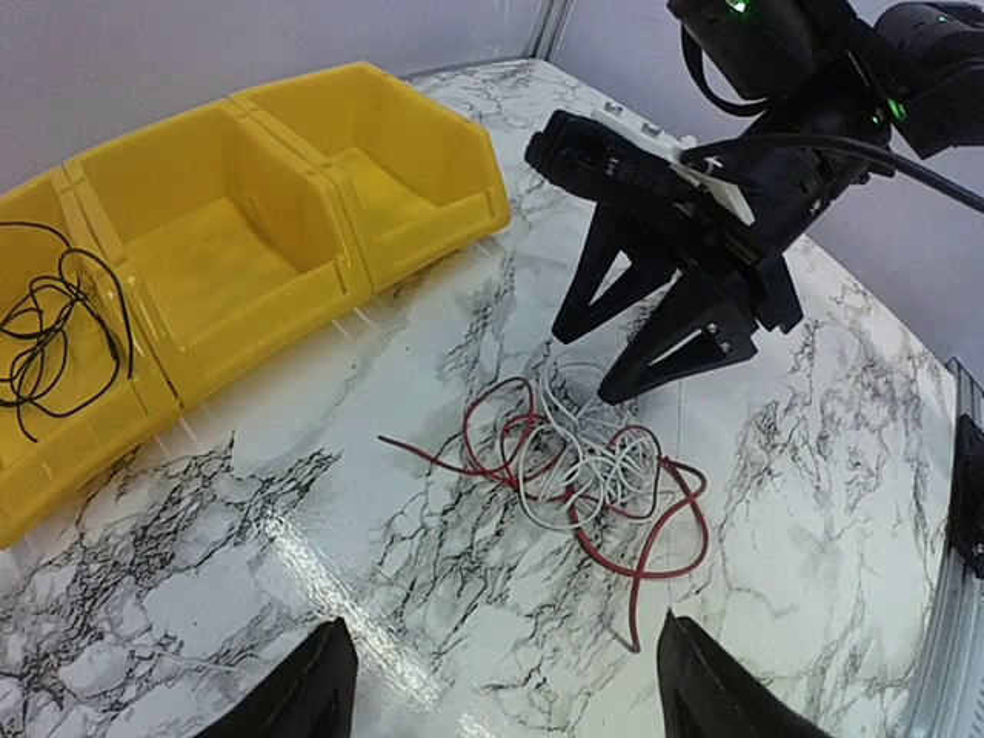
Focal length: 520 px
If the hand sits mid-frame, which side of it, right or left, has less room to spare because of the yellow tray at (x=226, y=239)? left
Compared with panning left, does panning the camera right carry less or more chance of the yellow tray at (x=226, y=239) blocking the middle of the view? less
